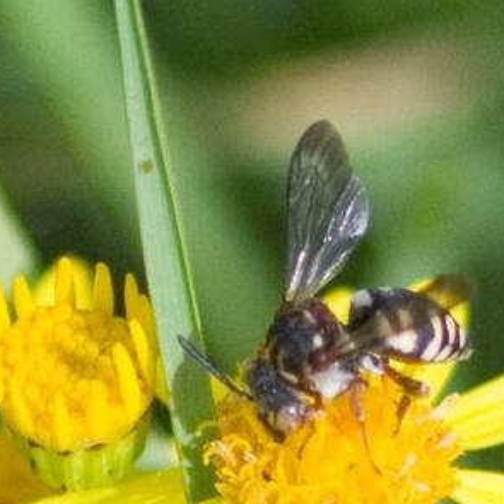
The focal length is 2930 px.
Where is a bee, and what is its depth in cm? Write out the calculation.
Position in the image: (313, 327)
Edge pixels: (337, 132), (357, 416)
Apparent size = √((357 − 337)² + (416 − 132)²) = 285 px
Real size ≈ 1.0 cm
Distance = focal length × real size / apparent size = 2930 × 1.0 / 285 = 10.3 cm
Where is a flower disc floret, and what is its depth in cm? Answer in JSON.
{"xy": [337, 472], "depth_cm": 10.6}
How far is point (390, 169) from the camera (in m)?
0.131
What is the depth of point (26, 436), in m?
0.104
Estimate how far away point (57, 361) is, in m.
0.105
